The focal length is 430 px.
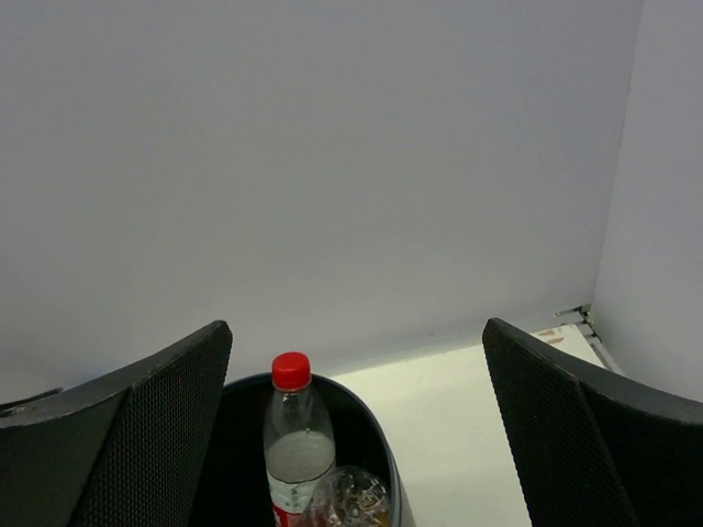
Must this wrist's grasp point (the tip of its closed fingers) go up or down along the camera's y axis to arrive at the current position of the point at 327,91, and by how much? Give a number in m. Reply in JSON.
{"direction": "up", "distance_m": 0.220}

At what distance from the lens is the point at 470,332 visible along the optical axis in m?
0.719

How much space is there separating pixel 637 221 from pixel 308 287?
45.2cm

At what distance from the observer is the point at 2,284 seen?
58.5 cm

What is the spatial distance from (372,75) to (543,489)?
1.524 ft

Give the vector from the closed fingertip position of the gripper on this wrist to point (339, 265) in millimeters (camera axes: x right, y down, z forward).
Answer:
(-28, -25, 471)

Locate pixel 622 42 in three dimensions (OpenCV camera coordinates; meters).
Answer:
(0.297, -0.259, 0.484)

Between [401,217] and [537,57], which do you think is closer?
[537,57]

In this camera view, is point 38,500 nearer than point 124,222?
Yes

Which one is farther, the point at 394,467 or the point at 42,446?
the point at 394,467

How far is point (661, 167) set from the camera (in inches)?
19.34

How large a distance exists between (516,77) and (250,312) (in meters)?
0.477

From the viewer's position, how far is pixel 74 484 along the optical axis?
7.0cm

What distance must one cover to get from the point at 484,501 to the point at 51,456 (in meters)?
0.553

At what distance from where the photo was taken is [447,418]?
611 millimetres

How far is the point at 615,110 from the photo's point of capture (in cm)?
52.7

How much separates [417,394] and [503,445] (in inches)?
5.51

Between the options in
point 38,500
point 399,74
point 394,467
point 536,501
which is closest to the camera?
point 38,500

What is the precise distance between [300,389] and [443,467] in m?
0.300

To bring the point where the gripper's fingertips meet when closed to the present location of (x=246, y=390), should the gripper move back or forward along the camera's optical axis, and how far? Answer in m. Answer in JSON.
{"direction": "forward", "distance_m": 0.246}

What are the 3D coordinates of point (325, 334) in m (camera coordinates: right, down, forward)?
(-0.056, 0.103, 0.696)

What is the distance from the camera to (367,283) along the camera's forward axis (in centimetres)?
64.6

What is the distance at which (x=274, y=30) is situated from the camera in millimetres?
448

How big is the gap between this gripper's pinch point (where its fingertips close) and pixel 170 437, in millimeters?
67

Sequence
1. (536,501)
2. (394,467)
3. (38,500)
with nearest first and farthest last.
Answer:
1. (38,500)
2. (536,501)
3. (394,467)

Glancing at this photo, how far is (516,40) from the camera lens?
0.474m

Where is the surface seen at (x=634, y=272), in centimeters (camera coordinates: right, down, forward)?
(37.3, 0.3, 58.2)
